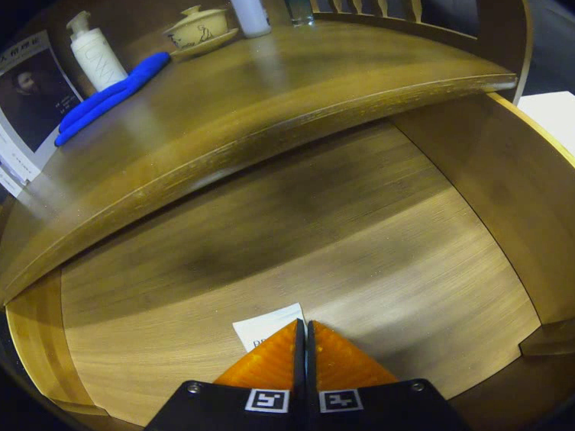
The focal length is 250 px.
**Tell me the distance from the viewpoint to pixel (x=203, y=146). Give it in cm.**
8.9 centimetres

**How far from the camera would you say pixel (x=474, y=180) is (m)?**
0.142 metres

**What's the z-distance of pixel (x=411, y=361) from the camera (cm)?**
11.6 centimetres

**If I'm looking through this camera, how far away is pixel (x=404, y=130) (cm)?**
20.7 centimetres

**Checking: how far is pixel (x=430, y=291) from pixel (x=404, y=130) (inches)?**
6.6 inches

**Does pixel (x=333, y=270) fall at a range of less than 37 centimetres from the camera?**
yes

